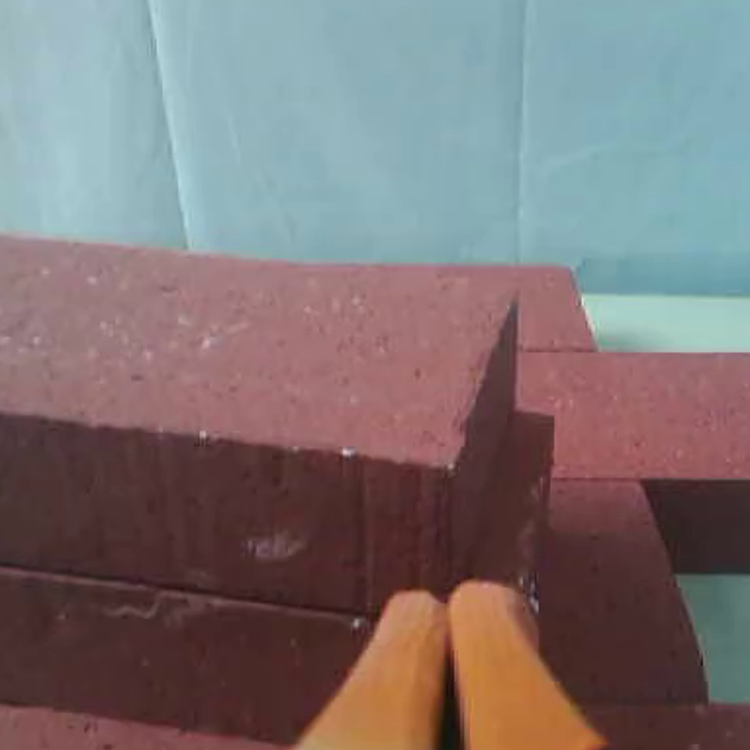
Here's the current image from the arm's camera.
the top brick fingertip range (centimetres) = 18.5
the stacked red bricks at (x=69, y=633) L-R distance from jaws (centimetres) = left 10.7
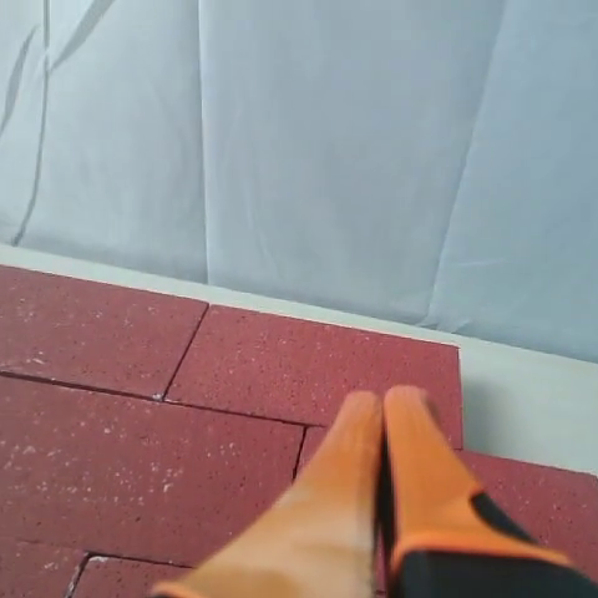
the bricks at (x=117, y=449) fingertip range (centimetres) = 38.1
